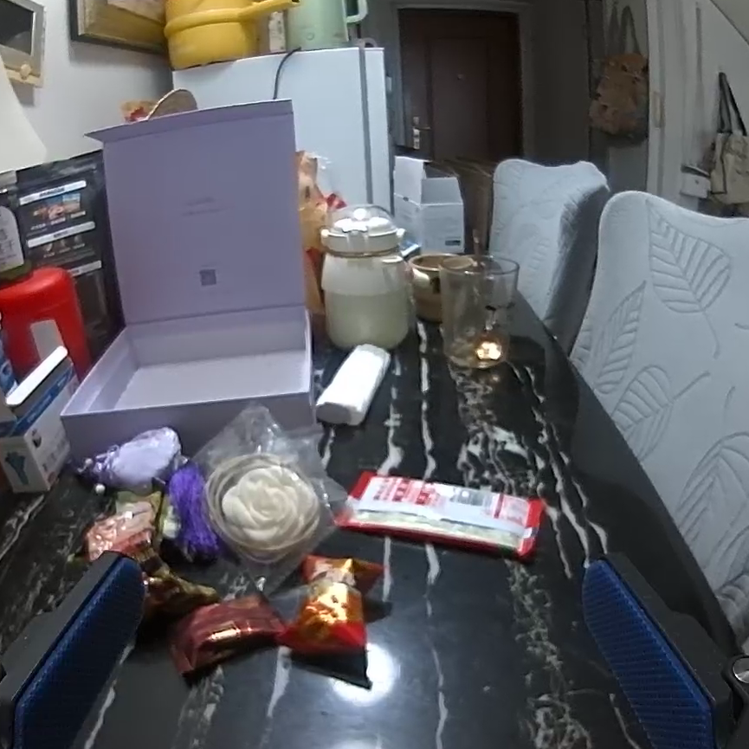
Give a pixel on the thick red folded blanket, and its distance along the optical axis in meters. Can't see any thick red folded blanket
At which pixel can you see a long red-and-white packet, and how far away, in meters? <445, 513>, 0.356 m
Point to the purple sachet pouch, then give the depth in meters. <142, 461>, 0.376 m
